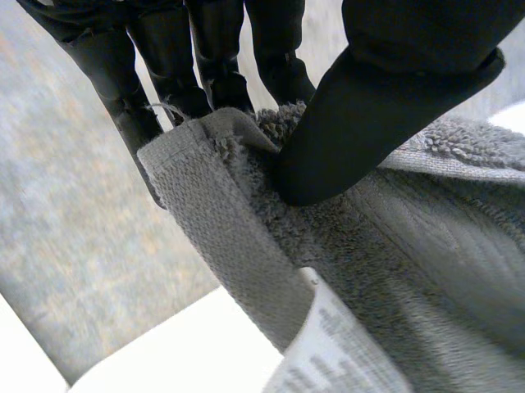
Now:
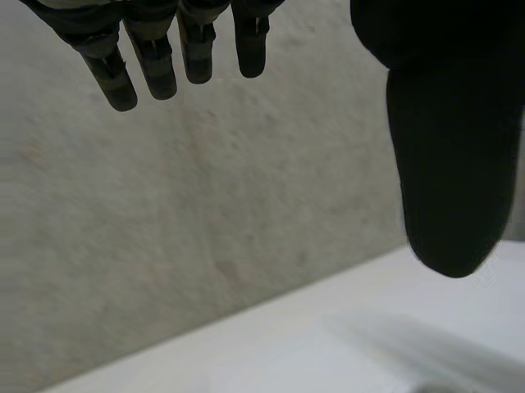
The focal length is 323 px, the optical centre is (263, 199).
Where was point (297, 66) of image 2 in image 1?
out of view
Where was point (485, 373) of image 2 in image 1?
out of view
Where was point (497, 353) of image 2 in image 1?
out of view
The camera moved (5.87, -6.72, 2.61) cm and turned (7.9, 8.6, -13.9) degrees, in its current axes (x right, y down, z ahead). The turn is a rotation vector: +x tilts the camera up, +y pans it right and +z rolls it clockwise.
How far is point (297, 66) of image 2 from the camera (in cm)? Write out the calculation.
Match in image 1: out of view, so can't triangulate
Depth ~ 74.8 cm
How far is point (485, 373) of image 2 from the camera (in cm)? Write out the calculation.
Match in image 1: out of view, so can't triangulate
Depth ~ 37.2 cm
